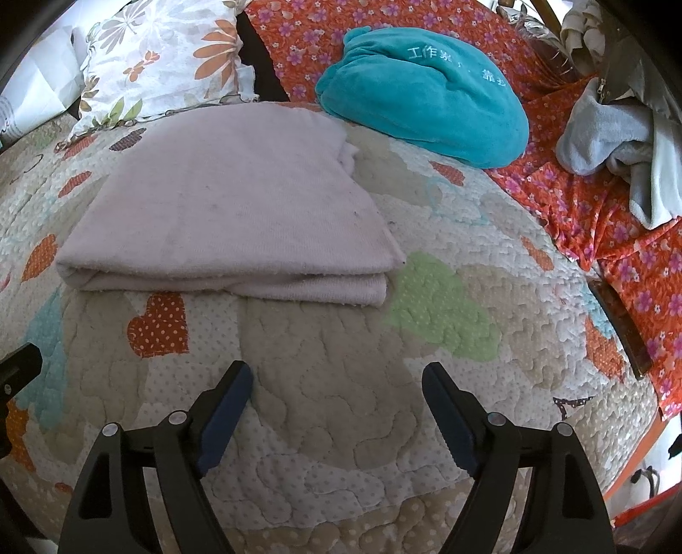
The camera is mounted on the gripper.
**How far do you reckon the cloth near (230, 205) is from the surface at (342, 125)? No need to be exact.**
Best guess: 29 cm.

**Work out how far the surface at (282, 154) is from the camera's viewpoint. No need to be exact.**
18 cm.

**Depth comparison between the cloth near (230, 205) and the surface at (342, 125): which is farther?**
The farther one is the surface at (342, 125).

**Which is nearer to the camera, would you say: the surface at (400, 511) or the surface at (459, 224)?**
The surface at (400, 511) is nearer.

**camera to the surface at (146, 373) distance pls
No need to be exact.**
Approximately 10 cm.

